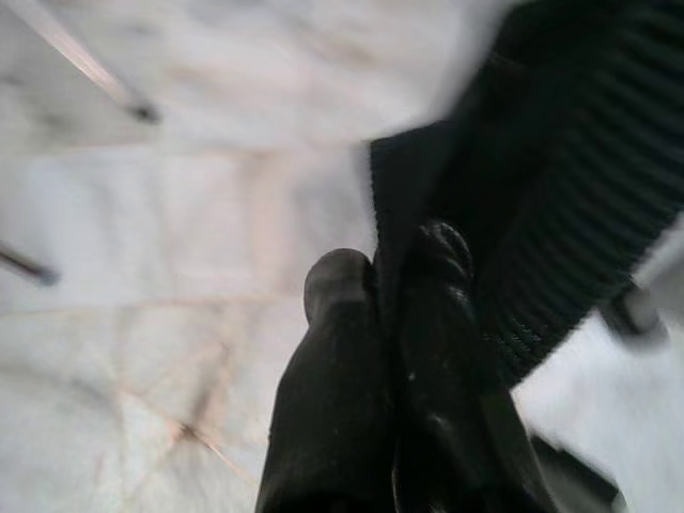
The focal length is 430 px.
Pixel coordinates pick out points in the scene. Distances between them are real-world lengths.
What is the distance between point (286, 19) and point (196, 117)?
232 millimetres

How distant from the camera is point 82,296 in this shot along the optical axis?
729 millimetres

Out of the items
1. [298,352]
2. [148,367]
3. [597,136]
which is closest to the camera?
[298,352]

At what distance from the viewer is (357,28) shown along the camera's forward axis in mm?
721

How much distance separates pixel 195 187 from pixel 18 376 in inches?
17.51

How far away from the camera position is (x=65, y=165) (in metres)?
0.774

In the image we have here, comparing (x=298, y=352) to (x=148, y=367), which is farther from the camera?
(x=148, y=367)

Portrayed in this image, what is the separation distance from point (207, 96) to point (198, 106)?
0.024m

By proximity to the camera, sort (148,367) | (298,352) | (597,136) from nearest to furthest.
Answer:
(298,352) < (597,136) < (148,367)

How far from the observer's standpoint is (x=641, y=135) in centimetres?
9.9

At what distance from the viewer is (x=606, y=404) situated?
0.604m

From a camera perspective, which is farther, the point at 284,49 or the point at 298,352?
the point at 284,49

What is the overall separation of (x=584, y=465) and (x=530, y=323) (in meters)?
0.288

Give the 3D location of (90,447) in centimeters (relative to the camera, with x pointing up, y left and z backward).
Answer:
(-31.1, 41.5, -69.4)

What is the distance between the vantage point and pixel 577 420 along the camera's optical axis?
23.89 inches

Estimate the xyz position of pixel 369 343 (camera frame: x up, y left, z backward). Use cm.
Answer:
(-1.3, -0.4, -6.3)

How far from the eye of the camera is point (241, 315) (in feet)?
2.226

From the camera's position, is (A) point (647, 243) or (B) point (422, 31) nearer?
(A) point (647, 243)

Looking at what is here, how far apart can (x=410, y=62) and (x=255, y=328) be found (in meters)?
0.505

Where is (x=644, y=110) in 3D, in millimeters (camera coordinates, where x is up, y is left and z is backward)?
(34, -70, -98)

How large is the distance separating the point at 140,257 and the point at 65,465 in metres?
0.364

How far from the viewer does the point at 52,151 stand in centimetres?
77.7

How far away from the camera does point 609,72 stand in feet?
0.329
